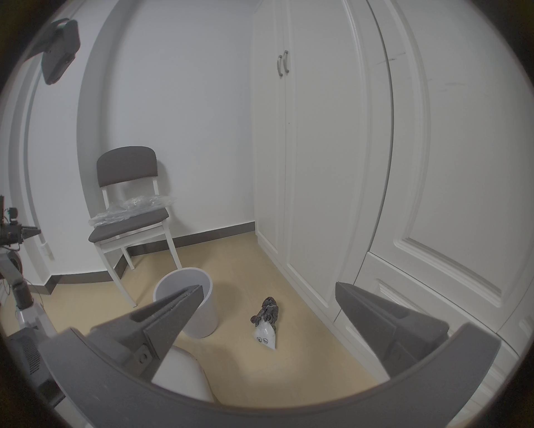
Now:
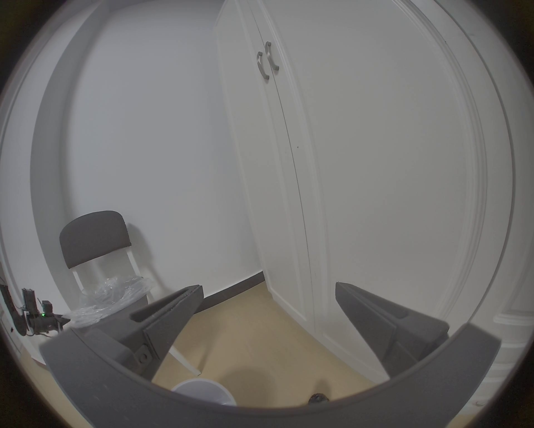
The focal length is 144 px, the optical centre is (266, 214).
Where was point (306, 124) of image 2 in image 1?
[295, 111]
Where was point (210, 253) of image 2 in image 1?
[217, 196]
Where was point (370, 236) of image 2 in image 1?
[315, 176]
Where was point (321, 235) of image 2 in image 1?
[293, 179]
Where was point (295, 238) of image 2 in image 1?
[279, 182]
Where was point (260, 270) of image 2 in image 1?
[253, 220]
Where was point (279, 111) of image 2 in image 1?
[284, 100]
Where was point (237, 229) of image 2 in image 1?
[242, 181]
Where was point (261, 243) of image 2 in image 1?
[257, 191]
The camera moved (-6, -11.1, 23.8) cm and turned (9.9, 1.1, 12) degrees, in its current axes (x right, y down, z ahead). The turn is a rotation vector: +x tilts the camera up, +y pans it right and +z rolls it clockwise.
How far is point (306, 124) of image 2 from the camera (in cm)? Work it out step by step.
Same point in image 1: (295, 111)
Lens distortion: too large to triangulate
Depth ≈ 26.7 cm
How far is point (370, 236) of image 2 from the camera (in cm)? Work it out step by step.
Same point in image 1: (315, 176)
Lens distortion: too large to triangulate
Depth ≈ 22.1 cm
